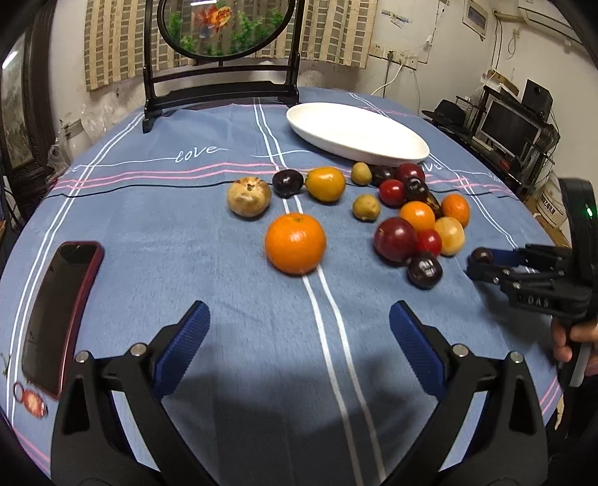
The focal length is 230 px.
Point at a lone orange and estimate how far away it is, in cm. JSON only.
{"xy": [295, 243], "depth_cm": 15.4}
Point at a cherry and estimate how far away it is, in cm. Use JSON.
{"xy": [481, 256], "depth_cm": 18.3}
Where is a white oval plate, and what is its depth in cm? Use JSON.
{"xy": [359, 133], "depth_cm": 39.4}
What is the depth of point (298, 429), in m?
0.093
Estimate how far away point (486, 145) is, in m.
0.848
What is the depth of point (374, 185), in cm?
27.6
